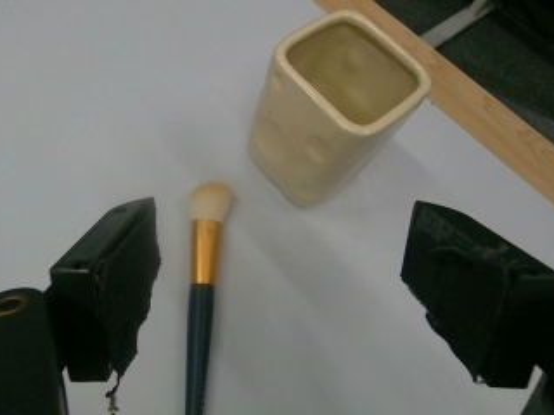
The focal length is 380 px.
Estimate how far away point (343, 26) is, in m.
0.248
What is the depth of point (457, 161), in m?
0.352
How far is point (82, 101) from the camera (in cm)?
31.1
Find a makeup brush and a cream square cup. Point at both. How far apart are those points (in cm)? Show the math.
Makeup brush: pixel (212, 196), depth ≈ 27.2 cm
Cream square cup: pixel (347, 85), depth ≈ 28.5 cm
Gap in the image plane ≈ 13.2 cm
Depth gap = 28.5 - 27.2 = 1.3 cm
Distance = √(gap in the image plane² + depth gap²) = √(13.2² + 1.3²) = 13.3 cm
